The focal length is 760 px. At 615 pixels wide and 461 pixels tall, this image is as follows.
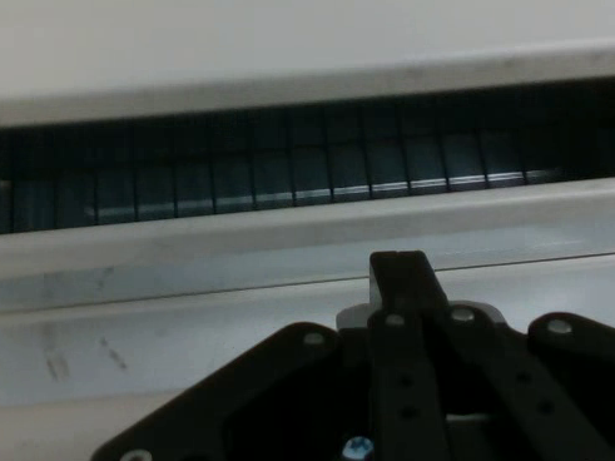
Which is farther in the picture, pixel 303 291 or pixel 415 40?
pixel 303 291

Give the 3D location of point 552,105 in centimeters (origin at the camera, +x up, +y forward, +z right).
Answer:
(8.4, 51.9, 16.5)

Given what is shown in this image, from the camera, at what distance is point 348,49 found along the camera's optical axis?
0.640 ft

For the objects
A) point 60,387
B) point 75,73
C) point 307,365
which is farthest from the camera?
point 60,387

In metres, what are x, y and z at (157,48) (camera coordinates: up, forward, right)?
(0.047, 0.193, -0.039)

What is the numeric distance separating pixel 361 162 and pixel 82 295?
20.0 centimetres

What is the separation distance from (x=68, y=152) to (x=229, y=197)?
10.9 centimetres

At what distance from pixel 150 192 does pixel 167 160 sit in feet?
0.078

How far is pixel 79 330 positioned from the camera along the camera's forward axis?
49.1 centimetres

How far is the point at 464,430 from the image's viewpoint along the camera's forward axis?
0.121 metres

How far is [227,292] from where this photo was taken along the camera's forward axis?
1.646 feet

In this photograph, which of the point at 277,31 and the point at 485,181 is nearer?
the point at 277,31

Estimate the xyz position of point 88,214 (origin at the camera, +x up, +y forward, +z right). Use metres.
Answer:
(0.010, 0.483, -0.141)

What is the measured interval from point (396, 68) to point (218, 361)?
0.328m

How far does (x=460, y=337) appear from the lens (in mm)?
140

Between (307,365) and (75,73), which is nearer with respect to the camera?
(307,365)

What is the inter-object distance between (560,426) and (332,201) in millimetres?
392

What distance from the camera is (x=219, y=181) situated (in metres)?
0.496

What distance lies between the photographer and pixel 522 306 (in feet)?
1.648

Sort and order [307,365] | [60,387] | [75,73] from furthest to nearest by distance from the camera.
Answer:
[60,387] → [75,73] → [307,365]

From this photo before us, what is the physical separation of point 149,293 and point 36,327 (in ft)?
0.255

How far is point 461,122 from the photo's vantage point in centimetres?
51.4

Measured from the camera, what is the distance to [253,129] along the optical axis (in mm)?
506
